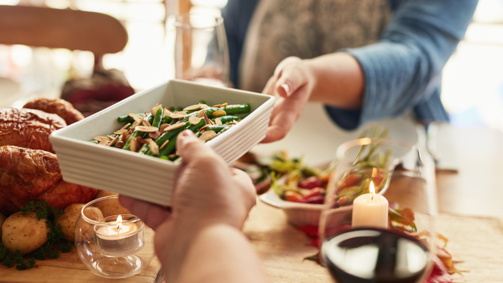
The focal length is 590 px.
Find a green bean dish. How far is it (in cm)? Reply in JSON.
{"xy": [169, 125], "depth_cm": 63.6}
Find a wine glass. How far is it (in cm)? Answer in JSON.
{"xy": [199, 48], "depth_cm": 95.5}
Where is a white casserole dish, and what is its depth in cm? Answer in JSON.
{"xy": [149, 167], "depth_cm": 55.5}
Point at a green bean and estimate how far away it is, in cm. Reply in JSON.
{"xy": [214, 109], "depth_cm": 69.8}
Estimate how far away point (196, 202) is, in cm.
54.1
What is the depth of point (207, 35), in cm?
94.6
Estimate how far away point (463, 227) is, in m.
0.819
